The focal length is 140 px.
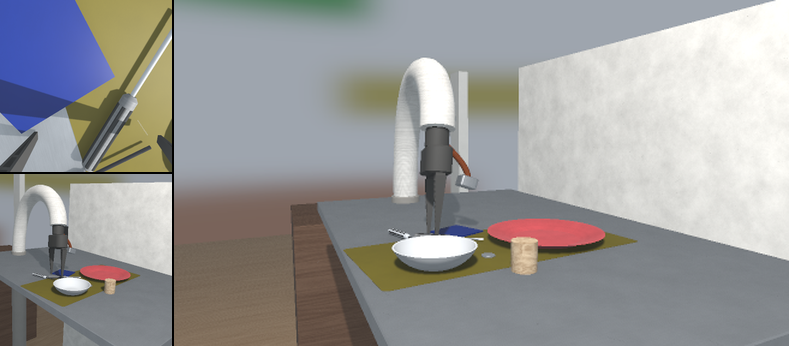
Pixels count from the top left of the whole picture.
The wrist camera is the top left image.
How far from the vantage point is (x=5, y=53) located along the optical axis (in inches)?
3.50

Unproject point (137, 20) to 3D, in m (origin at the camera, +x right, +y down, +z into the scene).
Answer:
(0.036, -0.046, 0.099)

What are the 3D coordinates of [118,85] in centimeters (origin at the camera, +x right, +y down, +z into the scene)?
(2.7, 0.0, 11.4)

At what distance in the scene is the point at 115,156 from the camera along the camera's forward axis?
0.458ft

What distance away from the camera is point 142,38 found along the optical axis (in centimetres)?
10.4

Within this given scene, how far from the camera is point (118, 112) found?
0.358 feet

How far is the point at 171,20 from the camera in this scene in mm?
102

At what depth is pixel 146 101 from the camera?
12.3 cm

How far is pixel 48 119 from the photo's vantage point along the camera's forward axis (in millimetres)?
114

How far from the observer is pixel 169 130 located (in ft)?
0.46

